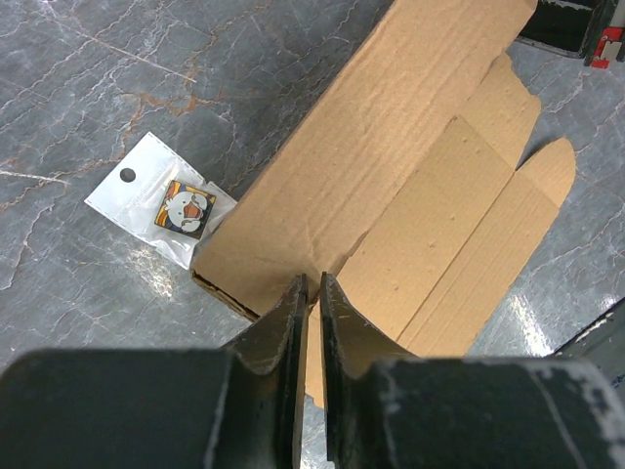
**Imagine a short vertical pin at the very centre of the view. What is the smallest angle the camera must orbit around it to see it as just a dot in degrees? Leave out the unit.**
16

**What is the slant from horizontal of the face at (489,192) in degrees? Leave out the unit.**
4

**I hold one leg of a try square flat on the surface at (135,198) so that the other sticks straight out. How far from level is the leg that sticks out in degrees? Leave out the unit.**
88

